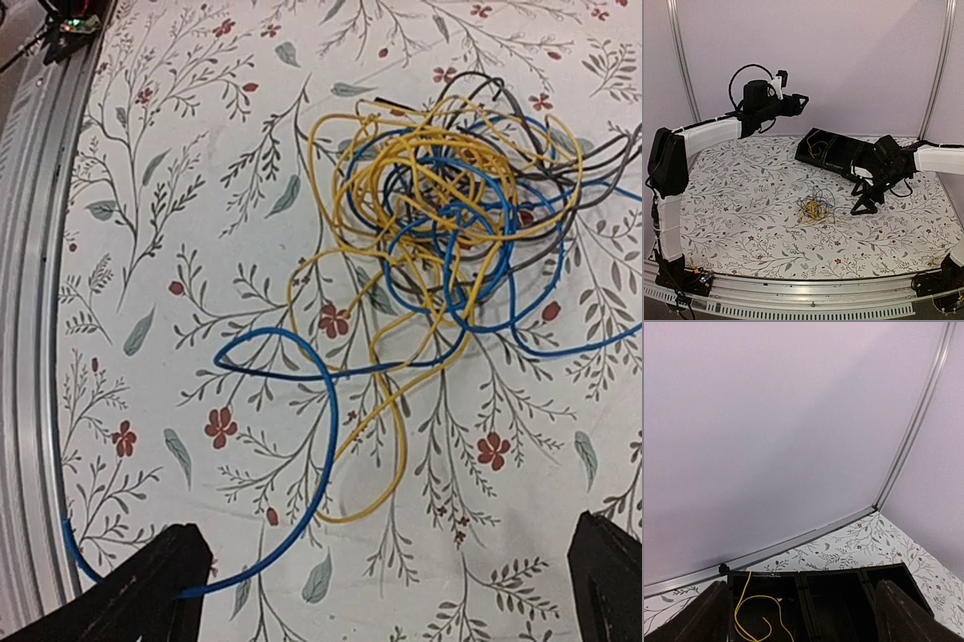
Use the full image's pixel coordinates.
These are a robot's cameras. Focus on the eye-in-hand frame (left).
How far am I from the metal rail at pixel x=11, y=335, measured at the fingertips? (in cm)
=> 30.6 cm
